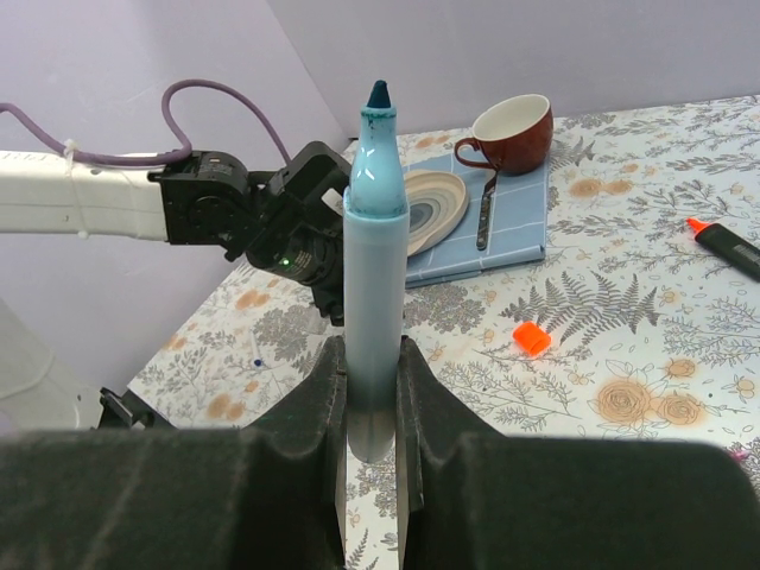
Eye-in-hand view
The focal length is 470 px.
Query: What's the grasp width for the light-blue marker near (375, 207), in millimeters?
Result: 14 mm
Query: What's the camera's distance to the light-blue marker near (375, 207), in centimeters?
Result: 9.5 cm
